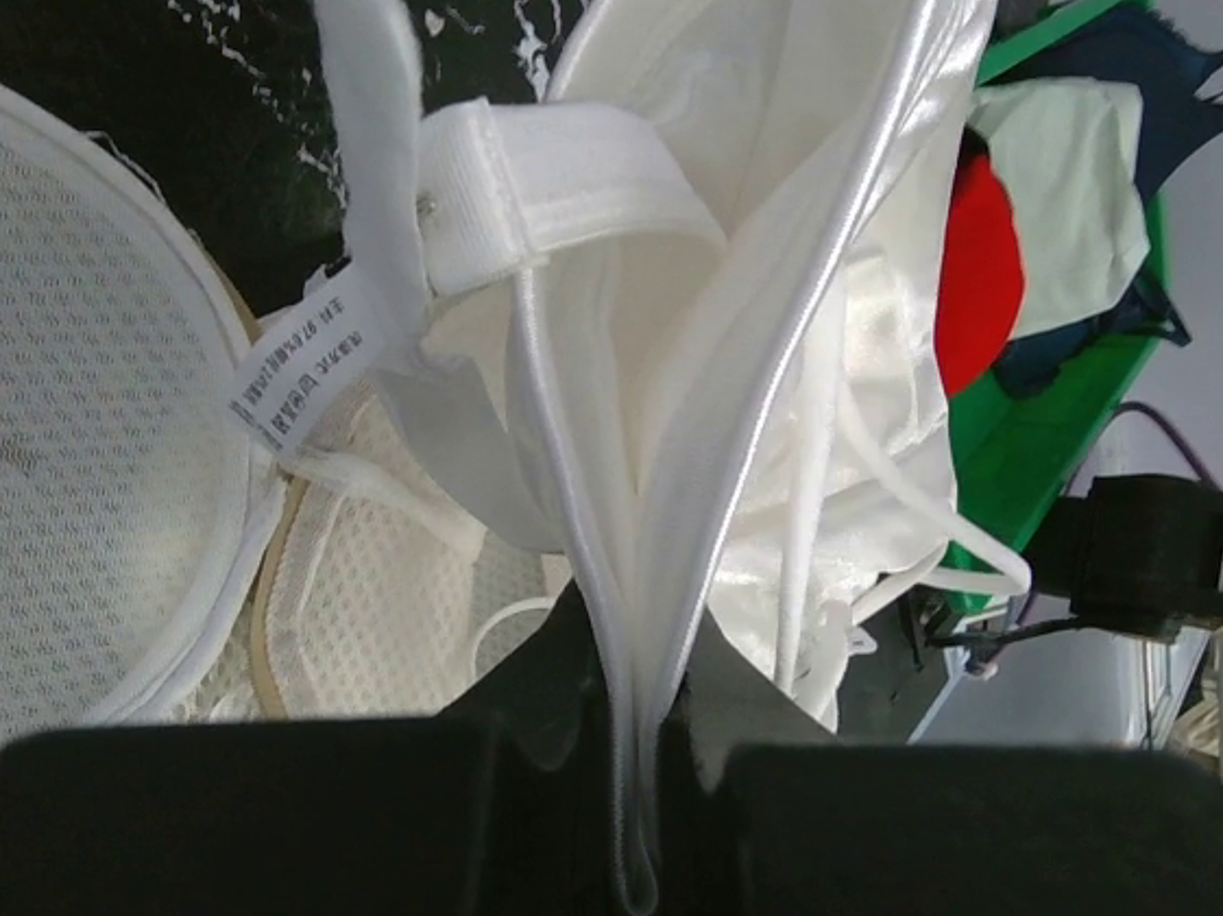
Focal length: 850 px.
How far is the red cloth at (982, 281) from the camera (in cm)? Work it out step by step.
True span ~ 10.6 cm
Edge pixels: (972, 382), (994, 170)
Span in the image = sqrt((994 - 972)**2 + (382 - 170)**2) = 213 px
Depth = focal length * true span / span in the image = 850 * 10.6 / 213 = 42.3 cm
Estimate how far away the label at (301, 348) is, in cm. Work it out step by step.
True span ~ 1.2 cm
Edge pixels: (275, 325), (345, 388)
Span in the image = sqrt((345 - 275)**2 + (388 - 325)**2) = 94 px
Depth = focal length * true span / span in the image = 850 * 1.2 / 94 = 10.9 cm
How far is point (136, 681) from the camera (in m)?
0.191
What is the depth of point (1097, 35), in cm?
48.0
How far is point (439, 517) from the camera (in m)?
0.212
